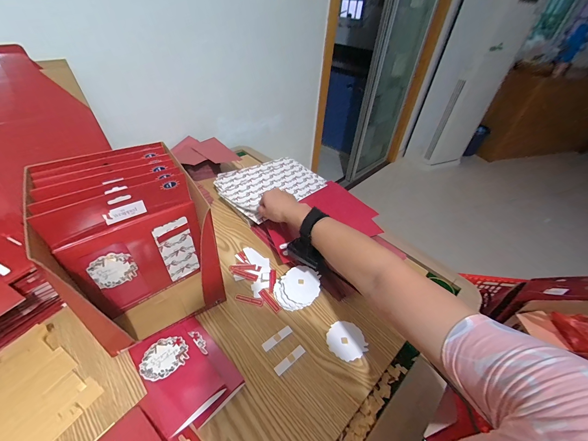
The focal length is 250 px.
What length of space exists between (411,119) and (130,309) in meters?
2.24

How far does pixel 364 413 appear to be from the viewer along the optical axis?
379mm

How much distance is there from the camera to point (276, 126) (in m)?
1.11

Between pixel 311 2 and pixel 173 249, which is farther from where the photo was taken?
pixel 311 2

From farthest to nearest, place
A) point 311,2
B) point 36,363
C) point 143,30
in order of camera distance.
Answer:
point 311,2, point 143,30, point 36,363

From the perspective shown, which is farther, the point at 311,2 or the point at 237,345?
the point at 311,2

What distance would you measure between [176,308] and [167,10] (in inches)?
31.84

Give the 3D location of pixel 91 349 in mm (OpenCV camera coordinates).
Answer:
(-331, 211, 416)

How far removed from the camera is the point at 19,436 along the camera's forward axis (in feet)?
1.09

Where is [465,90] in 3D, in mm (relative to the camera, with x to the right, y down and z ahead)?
(1092, -831, 1625)

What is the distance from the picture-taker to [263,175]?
2.450 feet

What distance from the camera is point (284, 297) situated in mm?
490

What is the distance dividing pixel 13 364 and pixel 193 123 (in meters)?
0.75

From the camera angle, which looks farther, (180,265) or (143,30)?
(143,30)

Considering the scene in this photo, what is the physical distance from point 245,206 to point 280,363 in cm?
35.3

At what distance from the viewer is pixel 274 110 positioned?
3.485 feet

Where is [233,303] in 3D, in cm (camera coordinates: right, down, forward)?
(-11.8, 16.2, 49.5)

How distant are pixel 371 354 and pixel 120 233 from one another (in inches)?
17.56

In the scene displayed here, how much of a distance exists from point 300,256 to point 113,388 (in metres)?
0.35

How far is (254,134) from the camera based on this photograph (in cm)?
105.8

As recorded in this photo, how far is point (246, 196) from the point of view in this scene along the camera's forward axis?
0.67 m

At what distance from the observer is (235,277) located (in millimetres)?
537

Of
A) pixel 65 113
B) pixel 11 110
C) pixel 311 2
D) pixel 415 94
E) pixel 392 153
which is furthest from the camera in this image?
pixel 392 153
